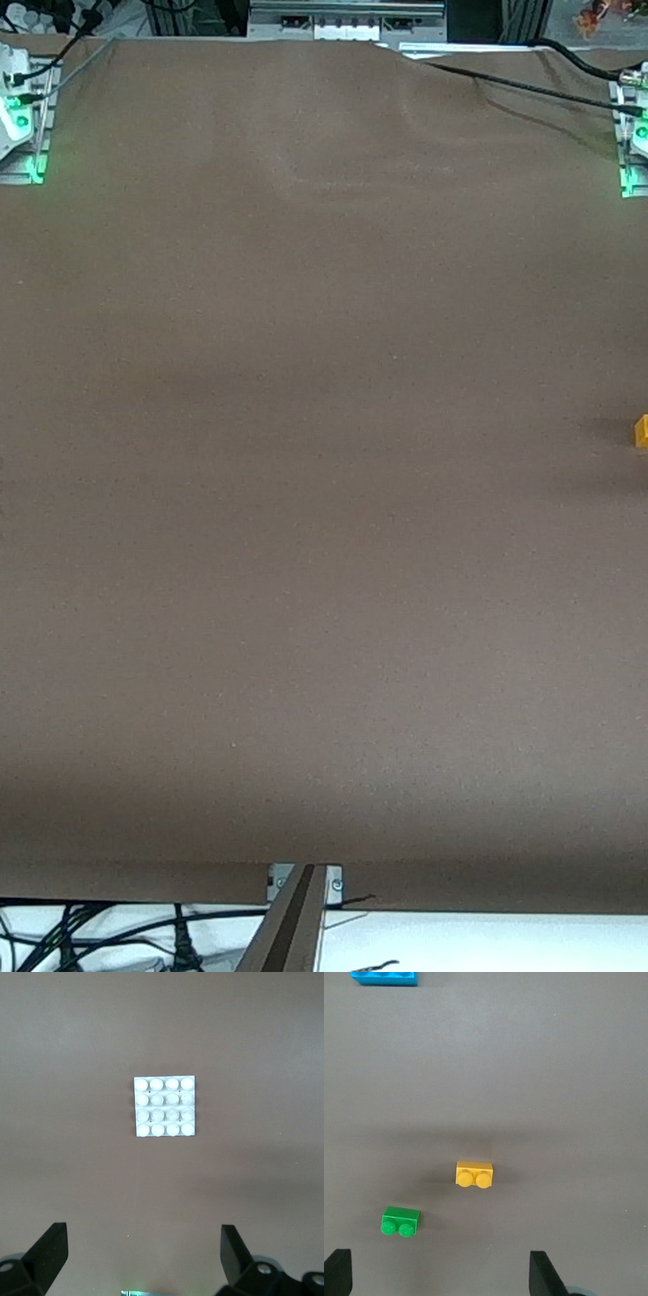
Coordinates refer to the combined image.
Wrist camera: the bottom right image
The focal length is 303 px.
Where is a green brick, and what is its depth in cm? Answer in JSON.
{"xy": [400, 1221], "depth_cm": 53.7}
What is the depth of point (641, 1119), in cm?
53.3
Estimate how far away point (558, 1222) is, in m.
0.583
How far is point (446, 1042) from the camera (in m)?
0.502
